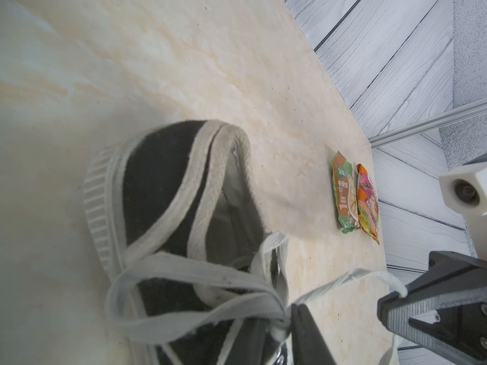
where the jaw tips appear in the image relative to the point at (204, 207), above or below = below
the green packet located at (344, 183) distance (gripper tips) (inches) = 14
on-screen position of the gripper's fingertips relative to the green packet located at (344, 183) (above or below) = below
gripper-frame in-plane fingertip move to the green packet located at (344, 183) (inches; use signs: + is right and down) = [6, 3]
